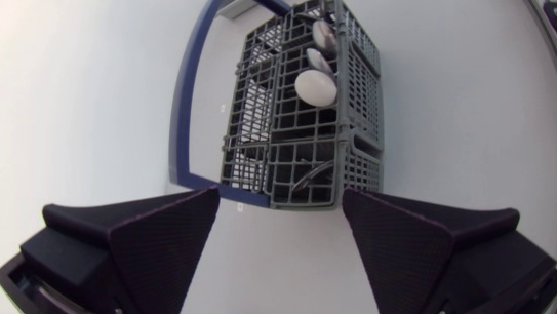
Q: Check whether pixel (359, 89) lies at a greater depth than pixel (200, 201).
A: Yes
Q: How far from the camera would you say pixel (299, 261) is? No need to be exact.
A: 31 centimeters
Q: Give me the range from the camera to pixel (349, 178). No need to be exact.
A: 18 centimeters
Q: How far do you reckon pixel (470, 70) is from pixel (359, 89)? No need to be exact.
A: 15 centimeters
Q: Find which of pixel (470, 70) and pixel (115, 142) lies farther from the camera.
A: Pixel (115, 142)
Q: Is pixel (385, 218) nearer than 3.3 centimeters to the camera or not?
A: No
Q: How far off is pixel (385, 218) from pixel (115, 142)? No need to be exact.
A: 70 centimeters
